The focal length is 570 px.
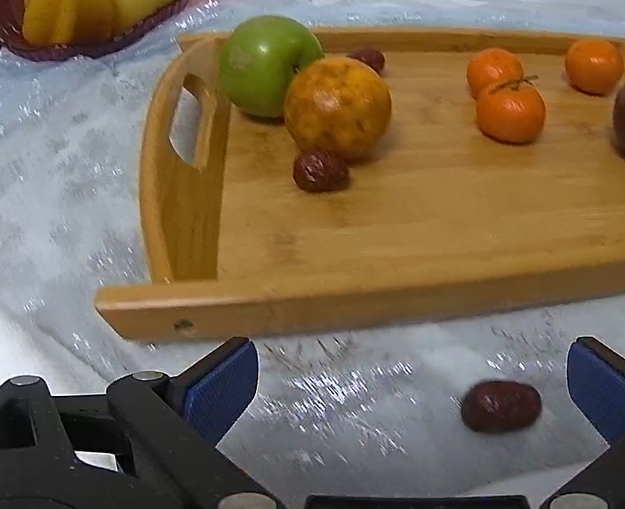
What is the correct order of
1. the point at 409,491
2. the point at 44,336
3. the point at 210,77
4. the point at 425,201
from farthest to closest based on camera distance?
the point at 210,77 → the point at 425,201 → the point at 44,336 → the point at 409,491

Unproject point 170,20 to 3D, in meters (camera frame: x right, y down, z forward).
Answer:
(-0.122, -0.184, 0.422)

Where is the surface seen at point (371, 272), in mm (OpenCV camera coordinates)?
(21, 7, 204)

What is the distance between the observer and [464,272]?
7.99 inches

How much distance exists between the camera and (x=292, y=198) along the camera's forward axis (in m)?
0.267

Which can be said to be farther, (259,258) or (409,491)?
(259,258)

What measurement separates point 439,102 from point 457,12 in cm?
19.6

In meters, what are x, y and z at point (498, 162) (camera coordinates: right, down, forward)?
(0.099, -0.049, 0.287)

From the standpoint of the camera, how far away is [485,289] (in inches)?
8.16

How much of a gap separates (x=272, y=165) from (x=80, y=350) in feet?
0.440

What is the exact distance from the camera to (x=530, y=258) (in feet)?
0.676

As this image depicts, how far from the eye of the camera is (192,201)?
9.62 inches

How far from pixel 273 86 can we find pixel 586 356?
8.74 inches

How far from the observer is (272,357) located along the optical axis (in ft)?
0.687

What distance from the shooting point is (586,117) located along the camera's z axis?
0.324 meters

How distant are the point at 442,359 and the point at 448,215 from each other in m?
0.077

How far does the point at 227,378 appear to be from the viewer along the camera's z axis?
123 millimetres

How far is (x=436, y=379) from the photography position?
202 millimetres

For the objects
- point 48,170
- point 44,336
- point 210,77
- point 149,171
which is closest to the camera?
point 44,336

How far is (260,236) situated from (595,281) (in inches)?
5.70

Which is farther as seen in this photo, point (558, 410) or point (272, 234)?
point (272, 234)

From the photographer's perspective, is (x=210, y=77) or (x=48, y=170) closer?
(x=48, y=170)

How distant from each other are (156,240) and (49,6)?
284 mm
